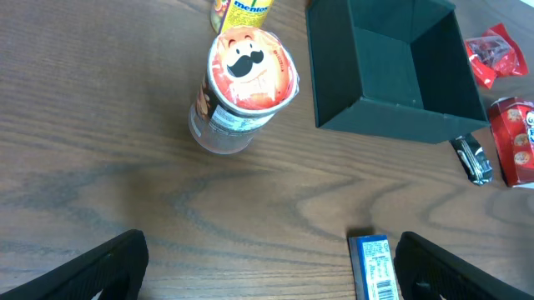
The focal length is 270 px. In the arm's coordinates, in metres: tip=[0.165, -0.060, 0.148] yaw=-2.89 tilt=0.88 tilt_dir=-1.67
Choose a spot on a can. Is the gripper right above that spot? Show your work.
Can: pixel (249, 87)
Where the gripper would land: (194, 246)
Gap right in the picture ≈ 0.014 m
Gap up in the picture ≈ 0.110 m
Picture right, in the arm's axes = (cos(yaw), sin(yaw)) = (cos(-2.89), sin(-2.89)) = (-0.969, -0.249)
Picture up, in the arm's axes = (-sin(yaw), cos(yaw)) = (0.249, -0.969)
Move = gap right * picture right + gap up * picture up = 0.014 * (-0.969, -0.249) + 0.110 * (0.249, -0.969) = (0.014, -0.110) m
New position = tip + move = (0.165, -0.060) + (0.014, -0.110) = (0.179, -0.170) m
Length of the move = sqrt(0.014^2 + (-0.110)^2) = 0.111 m
Lined up (within 0.02 m)? 0.111 >= 0.02, so no
